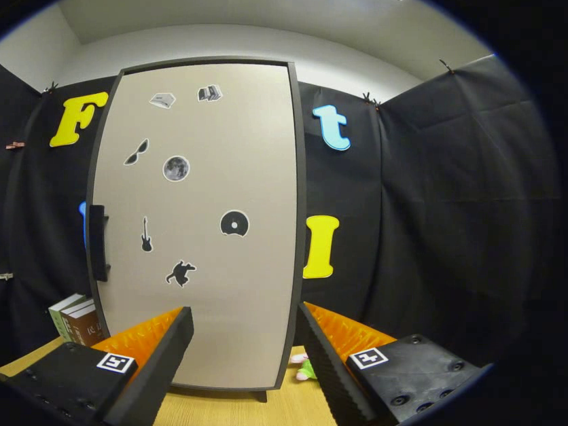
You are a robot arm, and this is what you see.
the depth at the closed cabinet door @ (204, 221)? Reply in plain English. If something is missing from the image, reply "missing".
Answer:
Along the camera's viewing axis, the closed cabinet door @ (204, 221) is 32.2 cm out.
